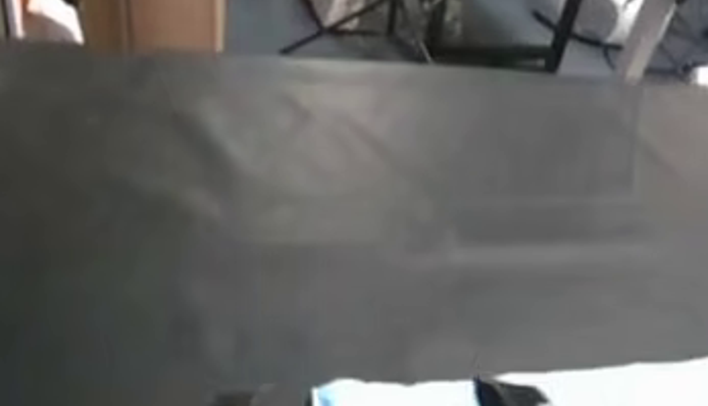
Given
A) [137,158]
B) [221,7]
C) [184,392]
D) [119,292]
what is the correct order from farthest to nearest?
[221,7]
[137,158]
[119,292]
[184,392]

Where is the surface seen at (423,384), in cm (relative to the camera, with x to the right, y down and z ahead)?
(2.5, 6.6, 24.1)

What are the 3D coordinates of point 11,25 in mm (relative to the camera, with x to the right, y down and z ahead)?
(-458, -236, 902)

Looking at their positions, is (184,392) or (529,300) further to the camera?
(529,300)

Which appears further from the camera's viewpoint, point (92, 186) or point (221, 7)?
point (221, 7)

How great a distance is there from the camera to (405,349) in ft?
0.84

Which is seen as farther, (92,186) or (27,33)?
(27,33)

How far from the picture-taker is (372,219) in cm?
31.8

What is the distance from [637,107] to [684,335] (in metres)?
0.21

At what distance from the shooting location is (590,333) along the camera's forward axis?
27.7cm

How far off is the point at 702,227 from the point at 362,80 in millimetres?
213

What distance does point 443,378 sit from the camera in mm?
247

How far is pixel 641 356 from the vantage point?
27.2cm

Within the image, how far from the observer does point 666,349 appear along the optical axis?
27.6 cm

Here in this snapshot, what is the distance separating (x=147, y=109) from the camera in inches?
14.37

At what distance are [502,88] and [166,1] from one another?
1.22 metres

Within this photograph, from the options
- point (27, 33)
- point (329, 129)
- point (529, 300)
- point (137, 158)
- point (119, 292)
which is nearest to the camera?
point (119, 292)

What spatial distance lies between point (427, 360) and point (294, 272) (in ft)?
0.22

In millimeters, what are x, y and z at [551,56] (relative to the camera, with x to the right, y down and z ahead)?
(700, -516, 2399)

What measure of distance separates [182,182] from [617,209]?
0.733 feet

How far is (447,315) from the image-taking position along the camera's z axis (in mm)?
274

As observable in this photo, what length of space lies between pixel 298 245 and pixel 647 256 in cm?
17.1

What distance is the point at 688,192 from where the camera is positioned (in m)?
0.38
